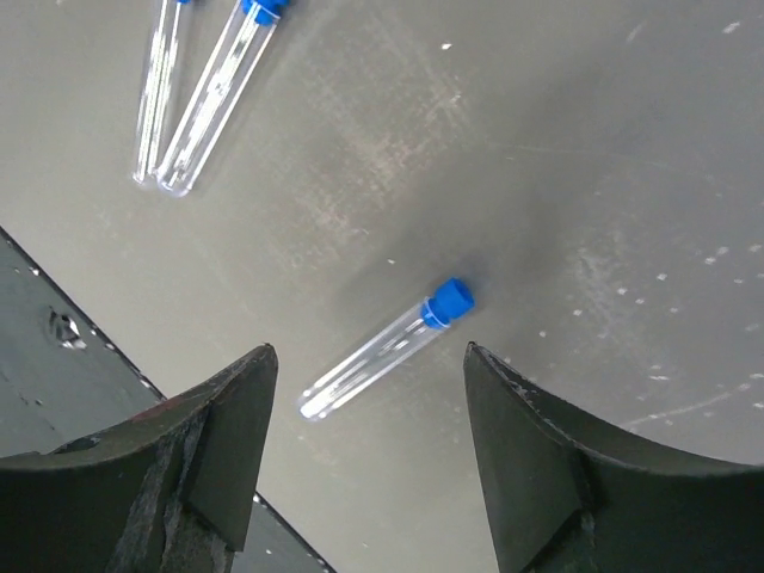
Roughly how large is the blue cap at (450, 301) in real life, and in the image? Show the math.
Physical size ≈ 1.9 cm
Endpoints: (422, 320), (468, 289)
Apparent size = √((468 - 422)² + (320 - 289)²) = 55 px
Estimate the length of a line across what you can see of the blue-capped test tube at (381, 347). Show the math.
Physical size ≈ 1.4 cm
Endpoints: (374, 337), (395, 365)
Apparent size = √((395 - 374)² + (365 - 337)²) = 35 px
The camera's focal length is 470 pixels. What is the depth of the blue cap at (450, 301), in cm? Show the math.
Depth = focal length × physical size / apparent size = 470 × 1.9 / 55 = 16.2 cm
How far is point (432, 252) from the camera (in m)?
0.167
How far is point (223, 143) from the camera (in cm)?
17.2
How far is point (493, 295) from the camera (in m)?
0.167
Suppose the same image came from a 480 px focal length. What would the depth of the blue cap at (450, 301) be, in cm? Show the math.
Depth = focal length × physical size / apparent size = 480 × 1.9 / 55 = 16.6 cm
